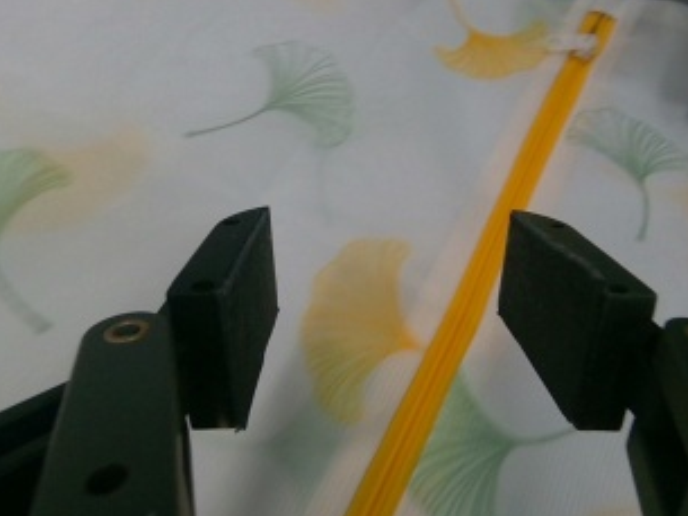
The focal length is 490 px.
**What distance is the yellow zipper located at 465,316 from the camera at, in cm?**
I'd estimate 15.3 cm.

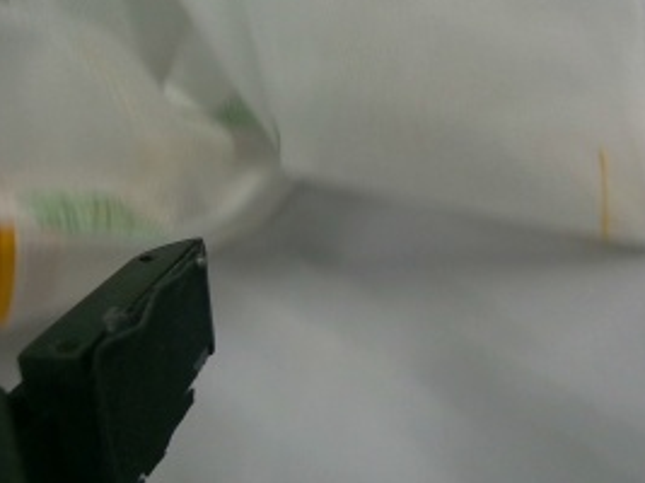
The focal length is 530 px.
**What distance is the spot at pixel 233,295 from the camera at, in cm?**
I'd estimate 16.9 cm.

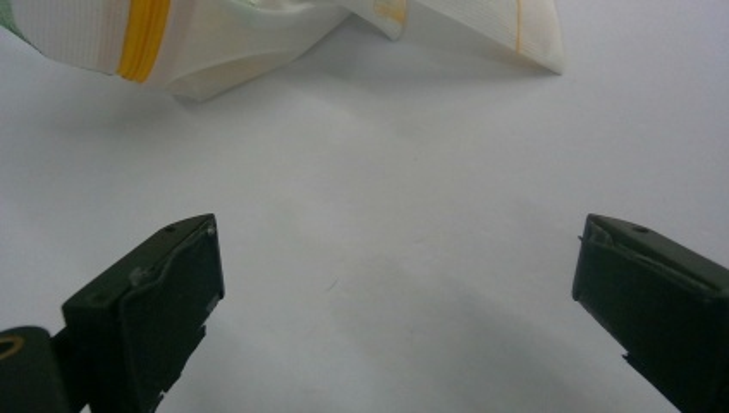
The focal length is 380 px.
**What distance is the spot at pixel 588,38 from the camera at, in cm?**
I'd estimate 19.5 cm.

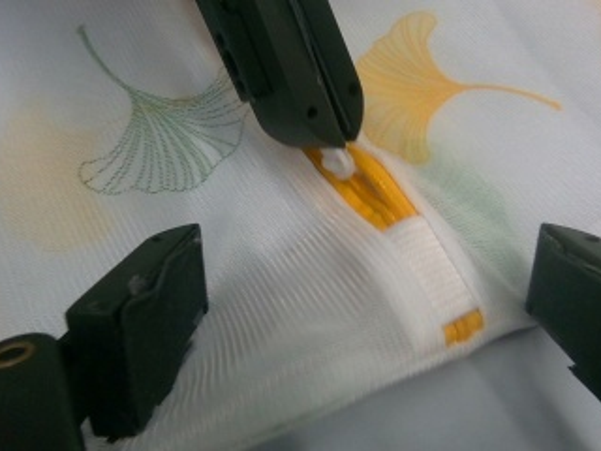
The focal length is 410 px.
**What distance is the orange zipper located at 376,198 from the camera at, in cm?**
I'd estimate 10.1 cm.

